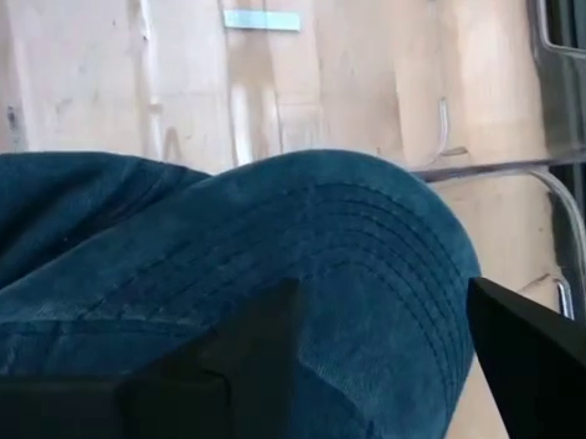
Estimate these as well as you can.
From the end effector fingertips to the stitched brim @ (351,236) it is 1.8 centimetres.
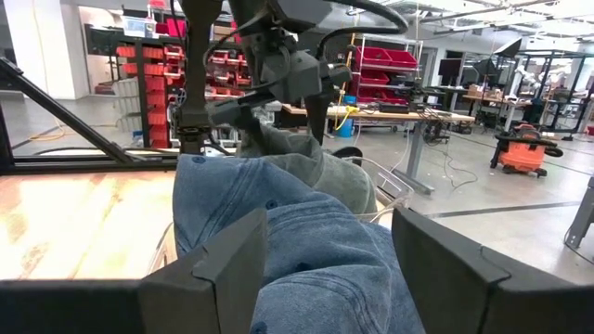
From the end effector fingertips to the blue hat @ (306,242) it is 9.0 centimetres.
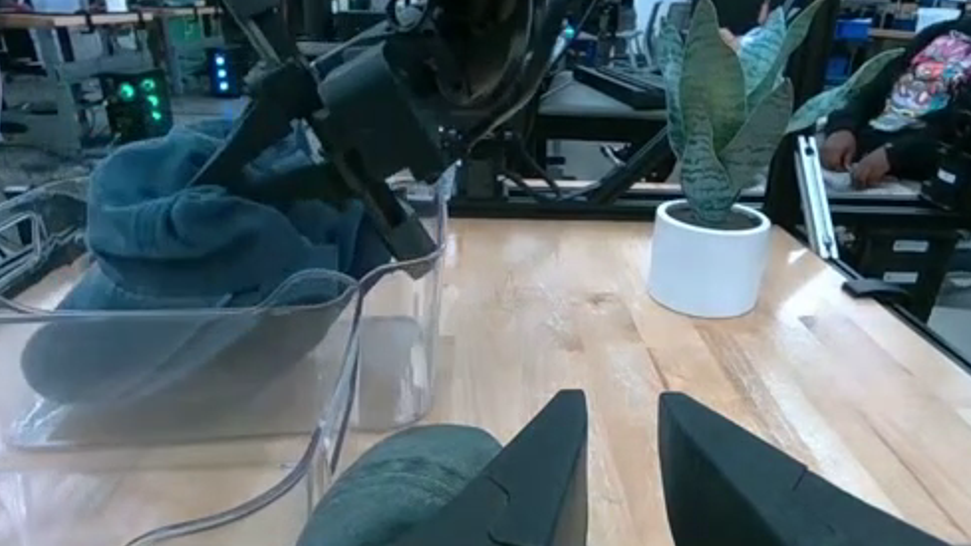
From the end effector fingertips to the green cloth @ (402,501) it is 8.8 centimetres.
